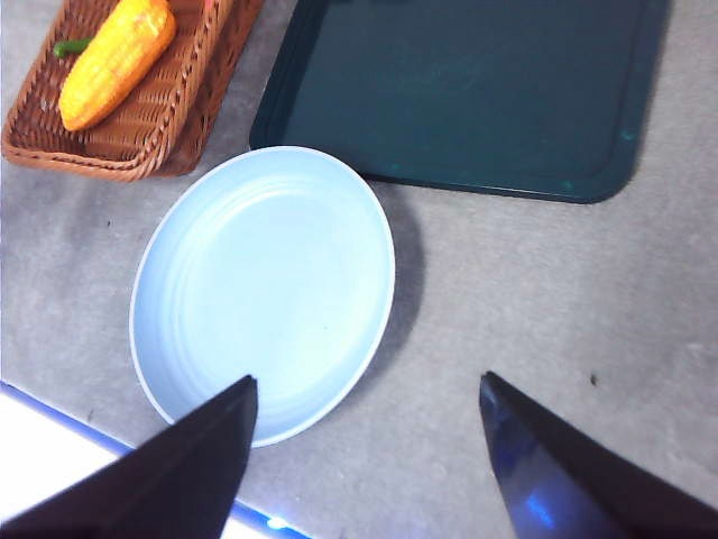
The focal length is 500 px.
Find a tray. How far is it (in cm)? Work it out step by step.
Location: (471, 94)
Edge pixels: (261, 102), (650, 102)
Size in the image = 650 - 261 = 389 px
Real size ≈ 27.0 cm
Depth = focal length * real size / size in the image = 500 * 27.0 / 389 = 34.7 cm
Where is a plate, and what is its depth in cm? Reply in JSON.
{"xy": [264, 286], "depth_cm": 35.1}
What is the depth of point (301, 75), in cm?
39.5
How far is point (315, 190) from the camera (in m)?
0.358
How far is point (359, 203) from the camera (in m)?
0.331
